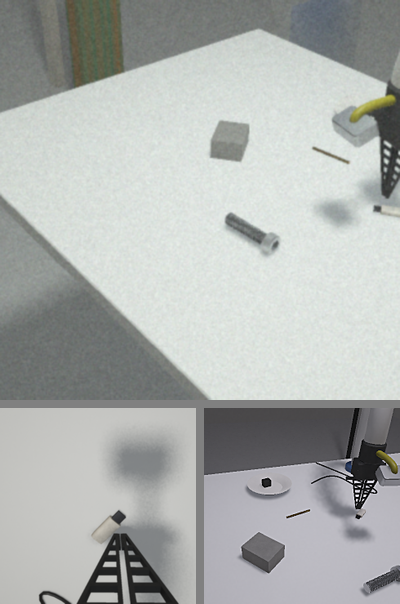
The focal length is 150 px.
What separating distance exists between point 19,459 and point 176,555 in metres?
0.225

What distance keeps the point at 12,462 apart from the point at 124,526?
0.144m

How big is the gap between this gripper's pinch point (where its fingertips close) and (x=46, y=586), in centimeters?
15.2

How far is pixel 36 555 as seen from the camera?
212 millimetres

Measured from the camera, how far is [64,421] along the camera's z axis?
0.490 ft

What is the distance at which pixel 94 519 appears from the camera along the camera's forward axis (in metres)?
0.185

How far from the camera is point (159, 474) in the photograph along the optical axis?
0.159 metres

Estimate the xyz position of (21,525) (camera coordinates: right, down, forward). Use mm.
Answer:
(-95, 25, 197)

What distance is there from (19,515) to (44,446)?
90 millimetres

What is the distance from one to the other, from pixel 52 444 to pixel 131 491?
9.8 cm

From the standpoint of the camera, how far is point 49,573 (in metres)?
0.222

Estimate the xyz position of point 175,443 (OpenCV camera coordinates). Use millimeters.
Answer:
(79, -63, 146)

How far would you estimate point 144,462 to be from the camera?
15.6cm

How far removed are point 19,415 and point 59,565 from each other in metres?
0.185

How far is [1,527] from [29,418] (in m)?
0.135

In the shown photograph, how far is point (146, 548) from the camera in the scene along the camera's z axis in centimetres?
19.4

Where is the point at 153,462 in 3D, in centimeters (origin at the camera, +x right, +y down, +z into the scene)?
(5.9, -4.7, 15.5)

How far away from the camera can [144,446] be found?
5.91 inches

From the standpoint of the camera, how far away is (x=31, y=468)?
0.555 feet
